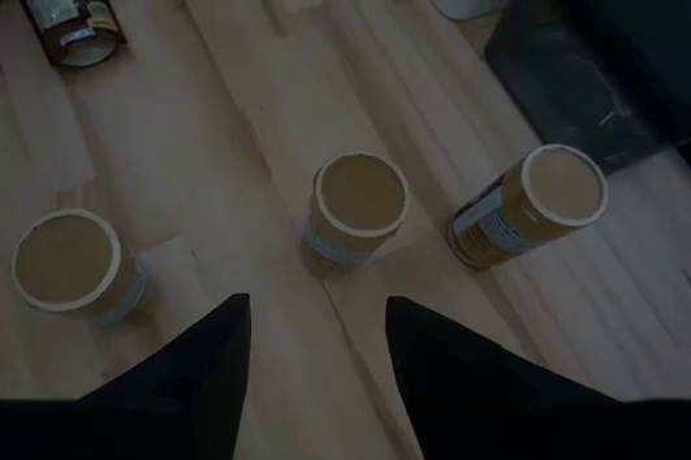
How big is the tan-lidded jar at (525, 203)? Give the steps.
Real span ≈ 11.6 cm
Edges: (449, 237), (600, 170)
Span in the image = √((600 − 449)² + (237 − 170)²) = 165 px
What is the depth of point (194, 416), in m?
0.060
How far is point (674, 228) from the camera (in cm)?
39.2
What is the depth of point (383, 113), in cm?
40.5
